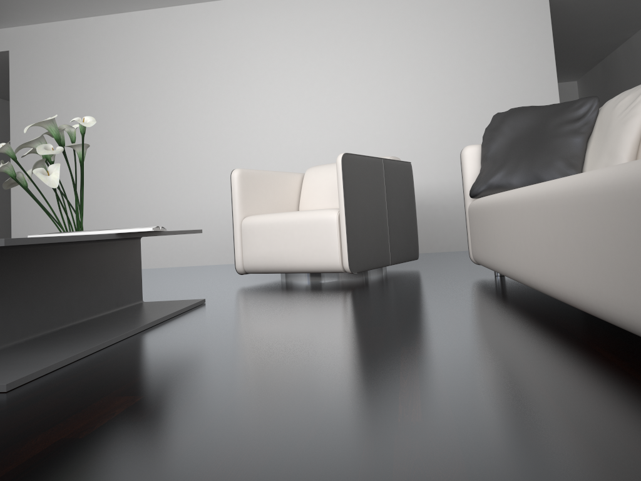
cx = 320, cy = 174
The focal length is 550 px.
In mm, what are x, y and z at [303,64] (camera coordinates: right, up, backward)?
(-153, 1018, -5096)

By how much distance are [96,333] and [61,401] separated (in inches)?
26.2

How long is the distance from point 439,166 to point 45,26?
162 inches

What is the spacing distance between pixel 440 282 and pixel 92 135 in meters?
4.04

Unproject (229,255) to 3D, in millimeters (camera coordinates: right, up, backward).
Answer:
(-836, -748, -5057)

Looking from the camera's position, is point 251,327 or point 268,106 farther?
point 268,106

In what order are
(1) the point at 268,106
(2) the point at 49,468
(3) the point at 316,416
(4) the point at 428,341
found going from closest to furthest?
(2) the point at 49,468, (3) the point at 316,416, (4) the point at 428,341, (1) the point at 268,106

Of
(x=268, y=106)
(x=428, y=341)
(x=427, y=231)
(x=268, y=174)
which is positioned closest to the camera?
(x=428, y=341)

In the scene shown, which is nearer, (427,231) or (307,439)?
(307,439)

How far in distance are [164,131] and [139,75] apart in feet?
2.00

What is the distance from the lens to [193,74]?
17.2ft

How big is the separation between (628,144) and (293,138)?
3.27m

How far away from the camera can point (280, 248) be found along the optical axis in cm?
295

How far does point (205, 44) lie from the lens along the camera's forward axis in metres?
5.26

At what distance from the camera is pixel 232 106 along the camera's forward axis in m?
5.17

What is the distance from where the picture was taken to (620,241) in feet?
3.28

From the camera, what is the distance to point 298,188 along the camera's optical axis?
11.9 ft

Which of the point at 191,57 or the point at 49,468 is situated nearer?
the point at 49,468

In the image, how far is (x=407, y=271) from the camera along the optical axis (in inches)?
126

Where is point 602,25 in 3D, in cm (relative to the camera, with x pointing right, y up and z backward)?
(308, 162, -602)

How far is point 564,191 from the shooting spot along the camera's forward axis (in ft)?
4.23

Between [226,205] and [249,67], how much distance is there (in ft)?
4.28

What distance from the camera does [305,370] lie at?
1.15 metres
